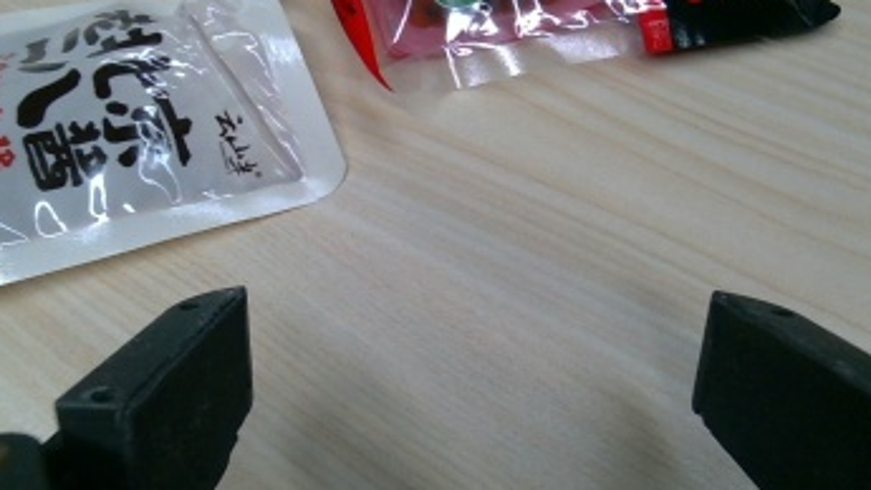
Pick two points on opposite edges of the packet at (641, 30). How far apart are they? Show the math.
True size: about 13.3 cm
Edge pixels: (347, 30), (804, 30)
Apparent size = 804 - 347 = 457 px
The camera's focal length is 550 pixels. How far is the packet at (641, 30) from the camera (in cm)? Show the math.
Distance = focal length * true size / apparent size = 550 * 13.3 / 457 = 16.0 cm
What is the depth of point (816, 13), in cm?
16.0
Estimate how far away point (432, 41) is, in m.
0.157
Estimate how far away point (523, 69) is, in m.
0.156
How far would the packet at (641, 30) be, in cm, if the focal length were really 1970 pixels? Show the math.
Distance = focal length * true size / apparent size = 1970 * 13.3 / 457 = 57.3 cm
